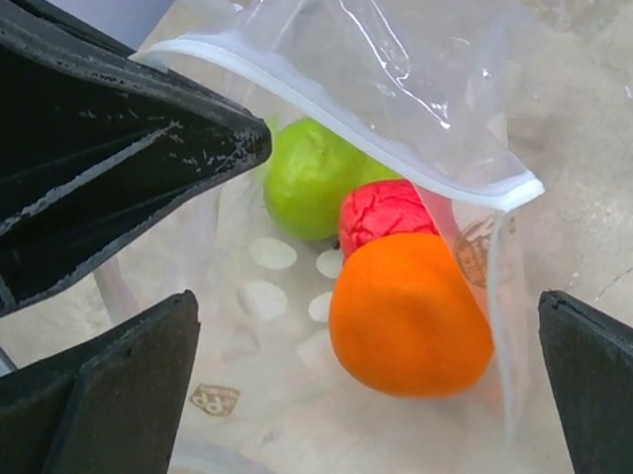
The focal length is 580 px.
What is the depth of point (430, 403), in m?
0.316
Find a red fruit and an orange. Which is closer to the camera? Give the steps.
Red fruit: pixel (382, 207), depth ≈ 27.0 cm
Orange: pixel (409, 330), depth ≈ 23.3 cm
Compare the depths: 23.3 < 27.0
Closer: orange
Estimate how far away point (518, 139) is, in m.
0.357
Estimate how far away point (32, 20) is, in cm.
11.3
